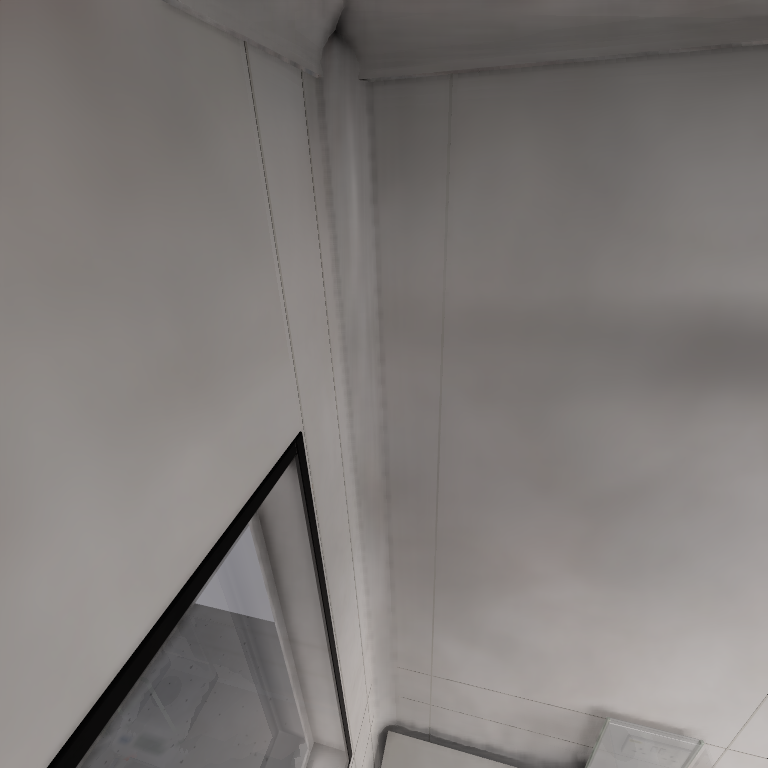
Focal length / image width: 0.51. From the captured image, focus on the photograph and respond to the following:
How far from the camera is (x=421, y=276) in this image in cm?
63.6

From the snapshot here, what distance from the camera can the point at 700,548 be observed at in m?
0.740

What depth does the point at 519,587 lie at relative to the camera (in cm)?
90.0

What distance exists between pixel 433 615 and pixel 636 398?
28.72 inches

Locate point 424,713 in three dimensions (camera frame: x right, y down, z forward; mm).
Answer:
(126, 1022, 1253)

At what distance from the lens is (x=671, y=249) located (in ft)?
1.768

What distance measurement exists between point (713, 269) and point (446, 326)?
36.3 centimetres

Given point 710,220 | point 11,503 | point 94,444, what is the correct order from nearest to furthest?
point 11,503, point 94,444, point 710,220

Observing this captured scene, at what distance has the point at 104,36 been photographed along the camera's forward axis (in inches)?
9.19

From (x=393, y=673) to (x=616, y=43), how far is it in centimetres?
145.6

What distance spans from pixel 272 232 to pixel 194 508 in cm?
28.3

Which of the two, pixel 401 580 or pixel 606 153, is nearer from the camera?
pixel 606 153

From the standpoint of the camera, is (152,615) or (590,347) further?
(590,347)

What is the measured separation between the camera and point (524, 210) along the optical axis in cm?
56.0

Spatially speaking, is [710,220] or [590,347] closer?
[710,220]

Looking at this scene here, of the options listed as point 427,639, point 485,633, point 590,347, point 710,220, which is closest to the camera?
point 710,220

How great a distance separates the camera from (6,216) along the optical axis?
0.194 m

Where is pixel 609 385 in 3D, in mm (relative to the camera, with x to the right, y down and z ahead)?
(359, 2, 643)

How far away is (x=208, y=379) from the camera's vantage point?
13.68 inches

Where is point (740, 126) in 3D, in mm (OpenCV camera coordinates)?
(412, -298, 467)

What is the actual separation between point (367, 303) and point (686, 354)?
0.487m

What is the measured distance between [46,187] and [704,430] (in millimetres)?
825

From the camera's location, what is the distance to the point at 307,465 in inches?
22.44
